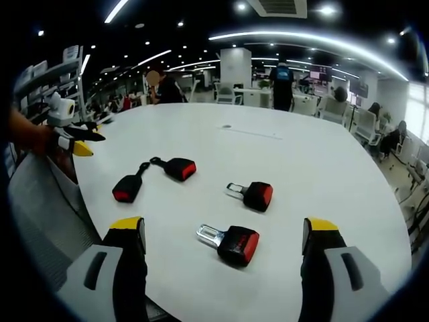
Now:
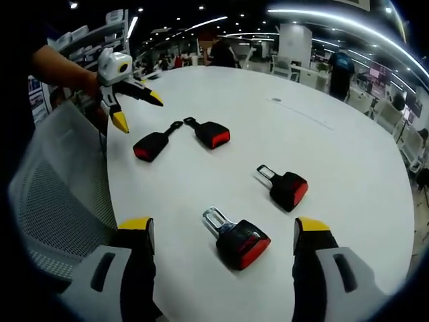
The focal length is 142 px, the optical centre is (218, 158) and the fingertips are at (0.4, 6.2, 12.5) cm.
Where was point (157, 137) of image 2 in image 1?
[130, 179]
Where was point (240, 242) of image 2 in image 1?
[236, 243]
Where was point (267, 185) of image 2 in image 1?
[238, 197]
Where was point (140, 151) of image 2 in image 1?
[120, 194]
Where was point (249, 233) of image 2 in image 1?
[240, 234]
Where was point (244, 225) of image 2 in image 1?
[233, 229]
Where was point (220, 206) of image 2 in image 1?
[207, 222]
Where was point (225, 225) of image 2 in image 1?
[218, 235]
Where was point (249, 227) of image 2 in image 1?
[238, 229]
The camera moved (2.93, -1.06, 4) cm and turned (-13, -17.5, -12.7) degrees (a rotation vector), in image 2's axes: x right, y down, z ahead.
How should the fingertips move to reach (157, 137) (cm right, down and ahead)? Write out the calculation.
Match in image 1: (130, 179)
Lens distortion: too large to triangulate
Depth: about 28.6 cm
Right of the camera: about -13.4 cm
Down from the camera: about -4.5 cm
From the fingertips = (right, down, depth) - fingertips = (-13.4, -4.5, 28.6) - (0.4, 6.2, 12.5) = (-13.8, -10.7, 16.1) cm
Between the fingers? no
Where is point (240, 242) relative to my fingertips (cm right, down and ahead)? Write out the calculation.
Match in image 1: (236, 243)
Lens distortion: large, but it has little effect on this depth
With the camera's turn undone = (236, 243) rotated by (13, 17.5, 12.7) degrees = (263, 214)
Shift in y = 214 - 242 = -28 px
Pixels from centre = 214 - 158 = 56 px
Depth = (focal length * move down - pixels from centre * move ahead) / shift = (142 * (-1.06) - 56 * 4) / (-28) = (-150.52 - 224) / (-28) = -374.52 / (-28) = 13.4 cm
Right of the camera: about 2.4 cm
Down from the camera: about 9.2 cm
From the fingertips = (right, down, depth) - fingertips = (2.4, 9.2, 13.4) - (0.4, 6.2, 12.5) = (2.0, 3.0, 0.9) cm
Between the fingers? no
